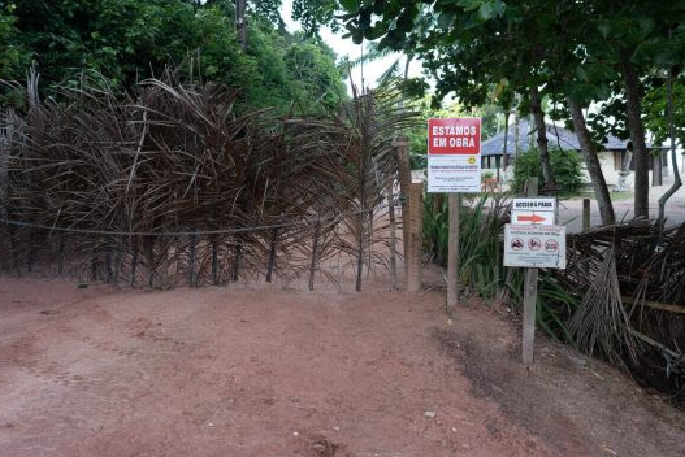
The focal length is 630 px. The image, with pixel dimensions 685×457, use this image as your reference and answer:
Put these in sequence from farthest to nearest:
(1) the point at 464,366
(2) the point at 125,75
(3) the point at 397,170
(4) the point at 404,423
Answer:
(2) the point at 125,75, (3) the point at 397,170, (1) the point at 464,366, (4) the point at 404,423

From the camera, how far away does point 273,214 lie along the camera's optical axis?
19.6ft

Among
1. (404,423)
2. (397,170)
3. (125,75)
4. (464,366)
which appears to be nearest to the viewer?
(404,423)

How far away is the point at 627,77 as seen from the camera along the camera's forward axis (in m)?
7.40

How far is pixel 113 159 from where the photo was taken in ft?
20.1

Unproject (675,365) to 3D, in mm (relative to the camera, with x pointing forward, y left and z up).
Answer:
(5350, -2754, -1135)

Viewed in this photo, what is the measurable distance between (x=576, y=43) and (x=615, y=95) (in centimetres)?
405

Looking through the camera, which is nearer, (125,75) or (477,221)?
(477,221)

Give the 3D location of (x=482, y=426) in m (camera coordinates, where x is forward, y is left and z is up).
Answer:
(3.97, -0.87, -1.23)

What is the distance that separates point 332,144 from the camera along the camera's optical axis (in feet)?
19.0

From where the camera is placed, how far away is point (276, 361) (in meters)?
4.51

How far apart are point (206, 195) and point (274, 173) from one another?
2.26 ft

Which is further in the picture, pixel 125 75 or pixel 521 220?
pixel 125 75

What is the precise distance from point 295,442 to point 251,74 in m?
8.50

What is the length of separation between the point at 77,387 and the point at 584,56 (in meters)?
5.45

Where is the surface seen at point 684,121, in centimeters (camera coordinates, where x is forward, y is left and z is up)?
(1183, -630, 198)

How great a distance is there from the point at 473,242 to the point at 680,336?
189cm

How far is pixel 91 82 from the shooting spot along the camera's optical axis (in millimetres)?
7693

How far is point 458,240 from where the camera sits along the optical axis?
5.42 meters

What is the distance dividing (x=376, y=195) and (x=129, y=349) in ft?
8.21

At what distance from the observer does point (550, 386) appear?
4767 millimetres

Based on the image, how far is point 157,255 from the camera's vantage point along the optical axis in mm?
6233
